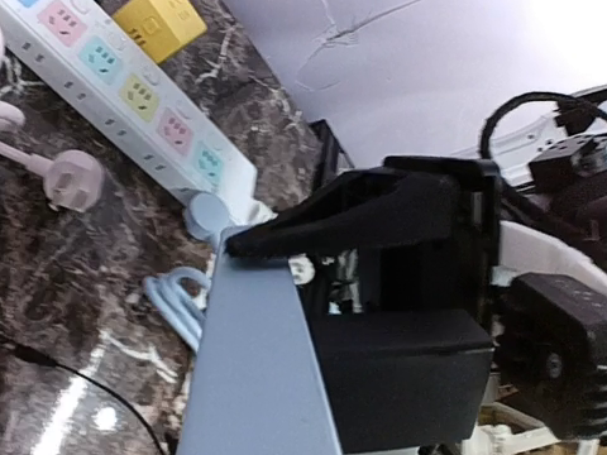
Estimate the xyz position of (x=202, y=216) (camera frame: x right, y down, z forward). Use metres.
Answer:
(-0.081, -0.009, 0.344)

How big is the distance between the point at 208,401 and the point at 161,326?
0.791 ft

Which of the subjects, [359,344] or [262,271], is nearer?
[359,344]

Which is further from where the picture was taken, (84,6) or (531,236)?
(84,6)

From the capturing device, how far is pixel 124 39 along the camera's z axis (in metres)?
0.302

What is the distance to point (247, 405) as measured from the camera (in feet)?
0.242

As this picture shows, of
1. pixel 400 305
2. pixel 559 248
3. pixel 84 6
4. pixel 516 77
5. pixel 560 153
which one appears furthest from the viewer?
pixel 516 77

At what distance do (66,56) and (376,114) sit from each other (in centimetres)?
58.7

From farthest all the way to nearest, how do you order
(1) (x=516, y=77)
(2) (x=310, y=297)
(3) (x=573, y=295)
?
(1) (x=516, y=77) → (2) (x=310, y=297) → (3) (x=573, y=295)

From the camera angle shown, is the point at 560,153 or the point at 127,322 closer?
the point at 560,153

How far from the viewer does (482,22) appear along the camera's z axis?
60.9cm

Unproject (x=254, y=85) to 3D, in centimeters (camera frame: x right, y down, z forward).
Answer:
(-6.2, -18.9, 55.4)

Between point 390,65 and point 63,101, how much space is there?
55.0 cm

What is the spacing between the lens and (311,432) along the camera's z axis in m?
0.067

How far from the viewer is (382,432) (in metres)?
0.110

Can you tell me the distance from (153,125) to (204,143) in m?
0.058

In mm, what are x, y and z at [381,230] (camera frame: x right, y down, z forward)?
(27, 1, 150)

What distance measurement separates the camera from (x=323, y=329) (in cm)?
11.5

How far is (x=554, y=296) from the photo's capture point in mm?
106

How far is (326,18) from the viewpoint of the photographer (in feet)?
2.083

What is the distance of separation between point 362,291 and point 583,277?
112 mm

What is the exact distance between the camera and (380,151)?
31.60 inches

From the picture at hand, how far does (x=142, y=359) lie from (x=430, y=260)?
20.5 centimetres
